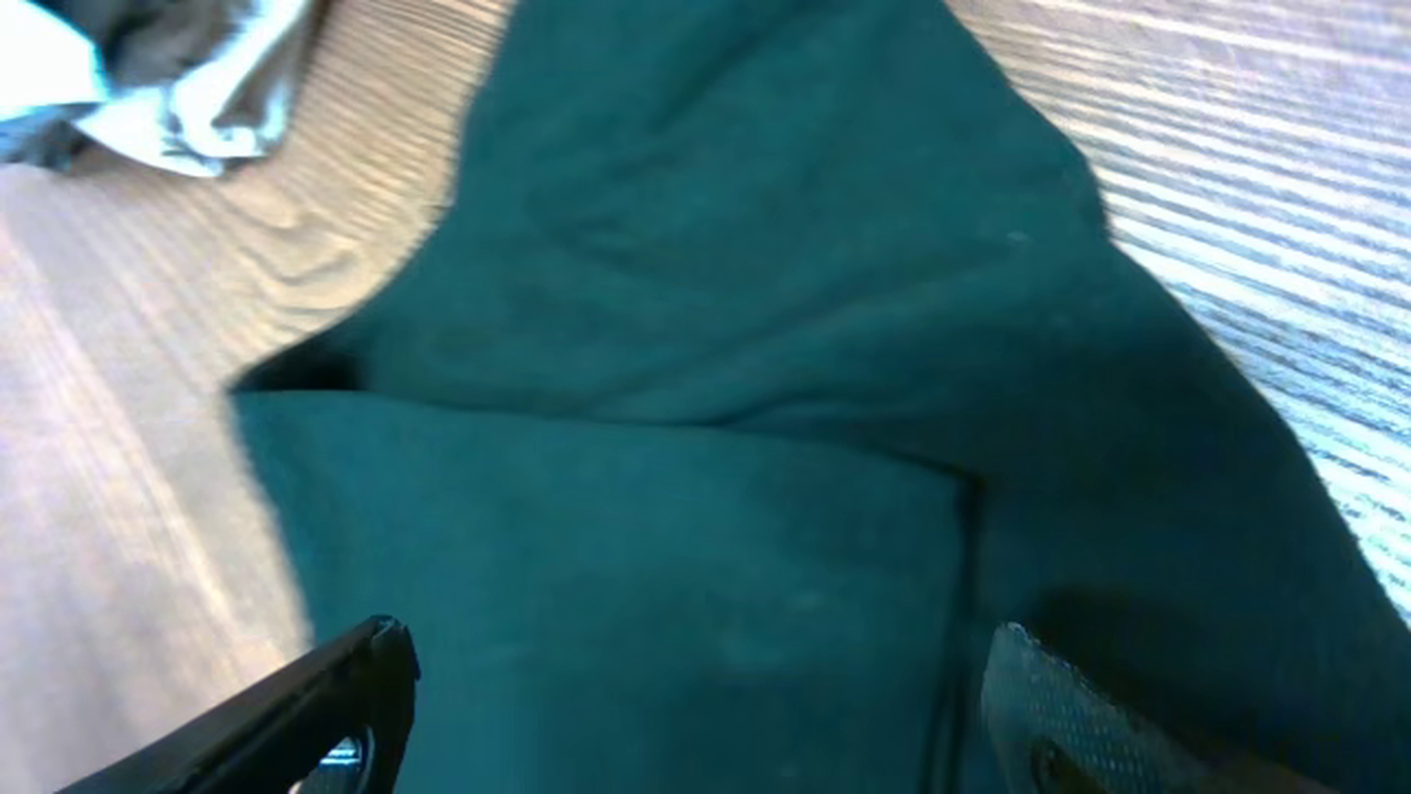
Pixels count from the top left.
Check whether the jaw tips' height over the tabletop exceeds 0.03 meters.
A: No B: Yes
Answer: B
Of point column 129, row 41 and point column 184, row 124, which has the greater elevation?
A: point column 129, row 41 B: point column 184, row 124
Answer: A
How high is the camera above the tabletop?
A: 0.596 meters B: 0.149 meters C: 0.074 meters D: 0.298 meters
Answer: B
